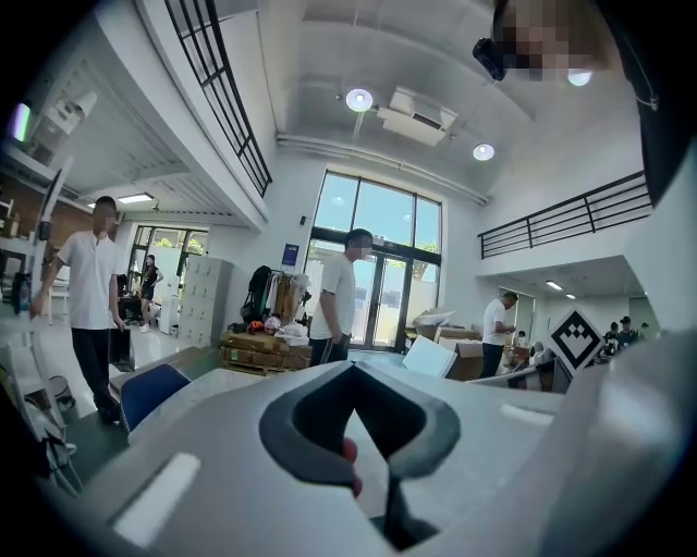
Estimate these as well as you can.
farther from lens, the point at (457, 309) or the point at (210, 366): point at (457, 309)
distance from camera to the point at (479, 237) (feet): 13.0
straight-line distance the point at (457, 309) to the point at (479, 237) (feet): 7.3
